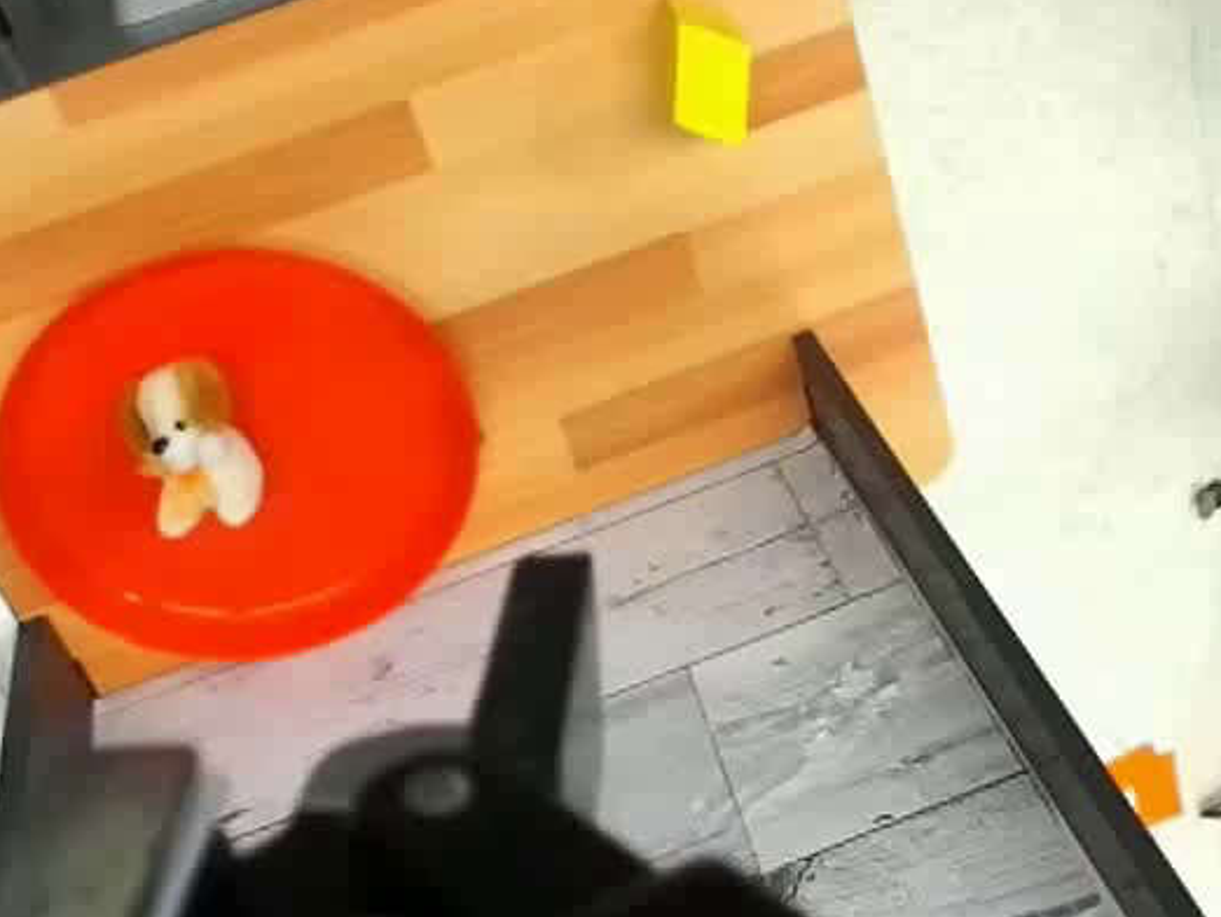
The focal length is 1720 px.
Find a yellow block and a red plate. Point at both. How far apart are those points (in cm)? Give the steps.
Yellow block: pixel (712, 52), depth ~ 60.9 cm
Red plate: pixel (347, 391), depth ~ 66.9 cm
Gap across the image ~ 18.8 cm
Depth gap = 66.9 - 60.9 = 6.0 cm
Straight-line distance = sqrt(gap across the image**2 + depth gap**2) = sqrt(18.8**2 + 6.0**2) = 19.7 cm
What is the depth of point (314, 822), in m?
0.115
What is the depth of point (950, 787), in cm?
54.8
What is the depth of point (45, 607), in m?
0.679
